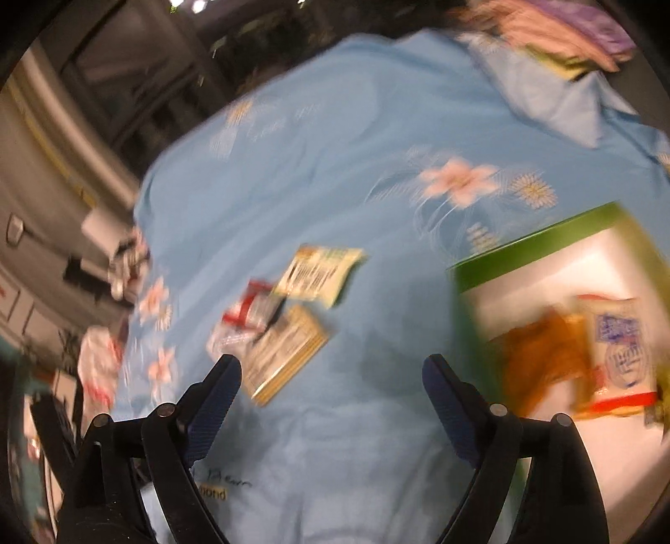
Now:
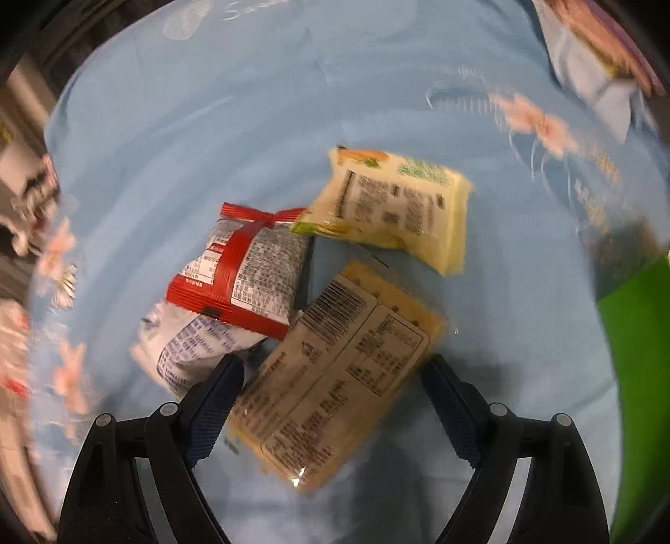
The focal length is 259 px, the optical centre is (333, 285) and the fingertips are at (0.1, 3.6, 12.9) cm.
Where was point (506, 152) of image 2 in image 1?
[406, 224]
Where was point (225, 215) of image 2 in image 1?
[249, 284]
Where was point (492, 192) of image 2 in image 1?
[384, 254]
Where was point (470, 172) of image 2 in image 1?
[372, 246]
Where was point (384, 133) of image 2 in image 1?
[332, 229]
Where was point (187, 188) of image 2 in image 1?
[235, 268]
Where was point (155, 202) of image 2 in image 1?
[219, 275]
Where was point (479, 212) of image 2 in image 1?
[371, 268]
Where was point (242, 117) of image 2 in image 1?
[265, 224]
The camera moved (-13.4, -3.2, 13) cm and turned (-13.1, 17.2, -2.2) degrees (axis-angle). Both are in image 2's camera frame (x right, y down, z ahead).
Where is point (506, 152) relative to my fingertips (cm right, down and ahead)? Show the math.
In image 1: (406, 224)
Lens distortion: too large to triangulate
Estimated depth ≈ 15.5 cm
Right of the camera ≈ 14.1 cm
Down from the camera ≈ -10.9 cm
From the fingertips = (right, down, depth) - fingertips = (14.1, -10.9, 15.5) - (0.1, 3.6, 12.9) = (14.0, -14.5, 2.6) cm
Would the fingertips close on that exact spot? no
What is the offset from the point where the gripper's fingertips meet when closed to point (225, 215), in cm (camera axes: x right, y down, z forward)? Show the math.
In image 1: (249, 284)
Lens distortion: small
Without the rotation = (249, 284) rotated by (13.1, -17.2, 2.2) degrees = (147, 212)
Shift in x = 147 - 225 = -78 px
Pixels from centre = 147 - 333 = -186 px
Depth = (focal length · move right - pixels from centre · move ahead) / shift = (259 · (-13.4) - (-186) · 13) / (-78) = (-3470.6 - (-2418)) / (-78) = -1052.6 / (-78) = 13.5 cm
Right of the camera ≈ -6.2 cm
Down from the camera ≈ -4.0 cm
From the fingertips = (right, down, depth) - fingertips = (-6.2, -4.0, 13.5) - (0.1, 3.6, 12.9) = (-6.3, -7.6, 0.6) cm
Would the fingertips close on that exact spot? no
